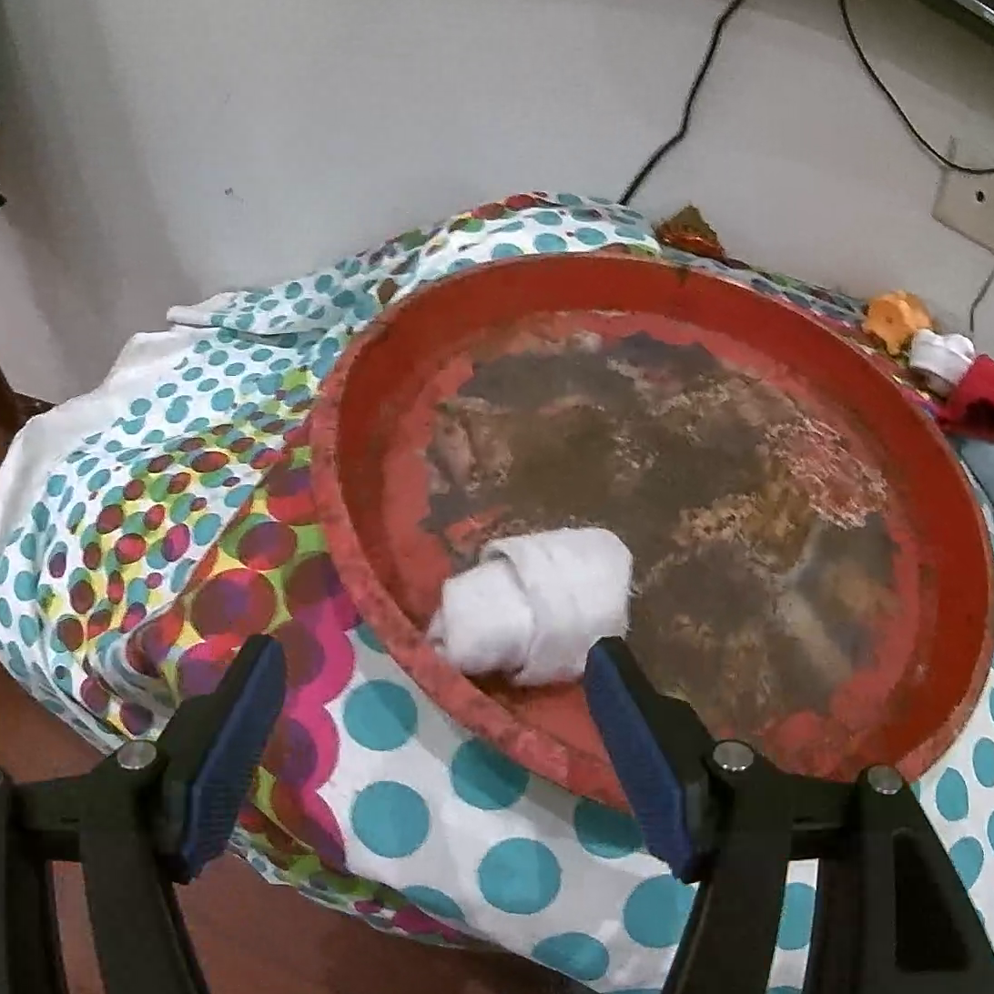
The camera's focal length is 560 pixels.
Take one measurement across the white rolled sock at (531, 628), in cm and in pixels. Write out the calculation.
Real size ≈ 4.8 cm
Opposite edges: (528, 535), (533, 687)
Apparent size = sqrt((533 - 528)^2 + (687 - 535)^2) = 152 px
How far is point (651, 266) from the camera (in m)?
0.318
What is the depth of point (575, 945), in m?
0.120
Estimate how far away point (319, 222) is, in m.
0.569
